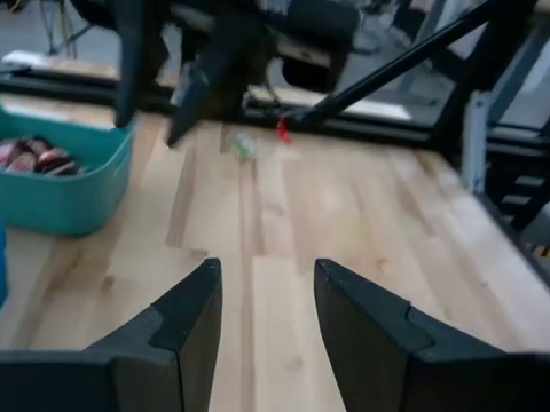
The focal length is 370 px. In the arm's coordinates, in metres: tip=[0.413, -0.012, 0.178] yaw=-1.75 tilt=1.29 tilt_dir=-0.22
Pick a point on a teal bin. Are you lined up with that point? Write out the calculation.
Teal bin: at (4, 149)
Where the gripper would land if it went straight down: below the picture
Gap right in the picture ≈ -0.224 m
Gap up in the picture ≈ 0.247 m
Picture right, in the arm's axes = (cos(yaw), sin(yaw)) = (cos(-1.75), sin(-1.75)) = (-0.178, -0.984)
Picture up, in the arm's axes = (-sin(yaw), cos(yaw)) = (0.984, -0.178)
Move = gap right * picture right + gap up * picture up = -0.224 * (-0.178, -0.984) + 0.247 * (0.984, -0.178) = (0.283, 0.176) m
New position = tip + move = (0.413, -0.012) + (0.283, 0.176) = (0.696, 0.164) m
Length of the move = sqrt(0.283^2 + 0.176^2) = 0.333 m
Lined up (within 0.02 m)? 0.333 >= 0.02, so no
